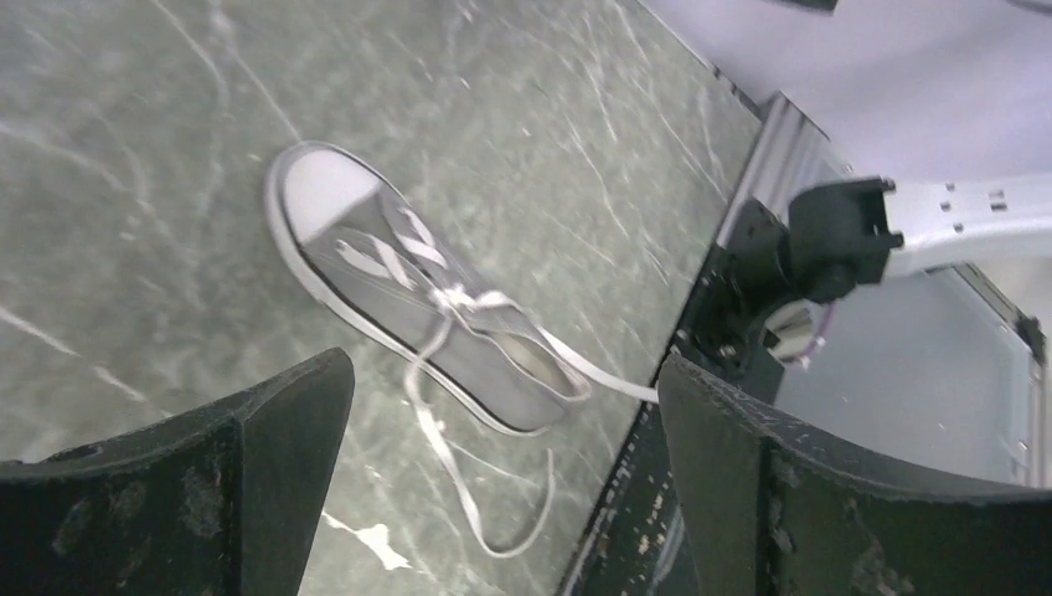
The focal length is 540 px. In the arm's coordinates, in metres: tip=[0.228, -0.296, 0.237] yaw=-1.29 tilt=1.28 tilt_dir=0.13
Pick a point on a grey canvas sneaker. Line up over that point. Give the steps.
Grey canvas sneaker: at (374, 263)
Going straight down, the gripper lands at: (362, 440)
Gap right in the image ≈ -0.012 m (as if seen from straight overhead; perspective puts the point's pixel right of the landing spot)
Gap up in the image ≈ 0.101 m
Image right, in the arm's axes = (cos(yaw), sin(yaw)) = (cos(-1.29), sin(-1.29)) = (0.277, -0.961)
Image up, in the arm's axes = (-sin(yaw), cos(yaw)) = (0.961, 0.277)
Move = gap right · image right + gap up · image up = -0.012 · (0.277, -0.961) + 0.101 · (0.961, 0.277) = (0.094, 0.040) m
New position = tip + move = (0.228, -0.296) + (0.094, 0.040) = (0.322, -0.256) m
Distance to move = √(0.094² + 0.040²) = 0.102 m
Already lined up (within 0.02 m)? 0.102 ≥ 0.02, so no
